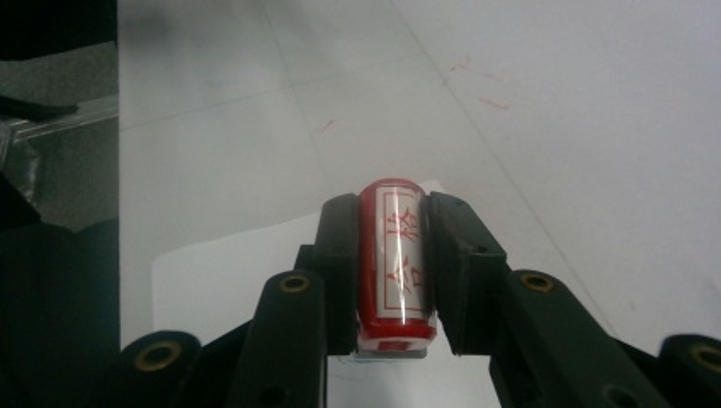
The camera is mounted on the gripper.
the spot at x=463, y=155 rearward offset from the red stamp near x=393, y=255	13 cm
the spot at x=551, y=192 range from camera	19 cm
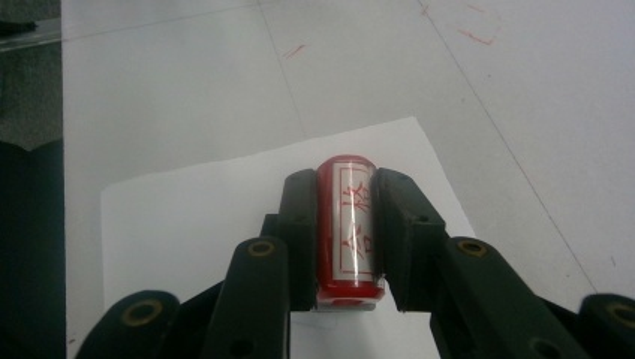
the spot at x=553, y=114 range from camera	16 cm
